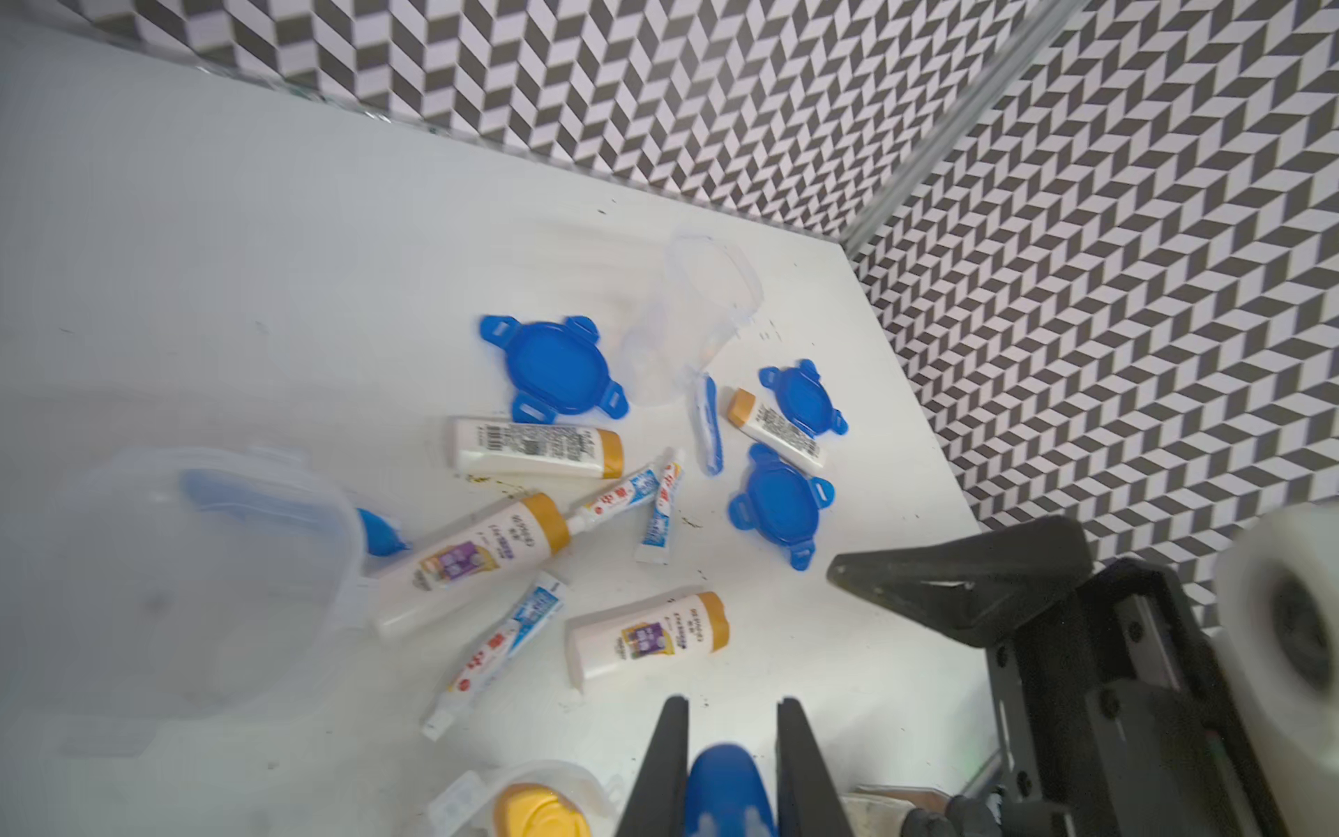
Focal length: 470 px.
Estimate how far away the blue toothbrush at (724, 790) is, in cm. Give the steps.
True span ≈ 1.2 cm
Opposite edges: (686, 790), (765, 790)
Span in pixels = 765 - 686 = 79 px
Depth = focal length × true span / span in pixels = 470 × 1.2 / 79 = 7.1 cm
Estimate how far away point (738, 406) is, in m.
0.489
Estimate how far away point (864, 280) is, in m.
0.865
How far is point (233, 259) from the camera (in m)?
0.315
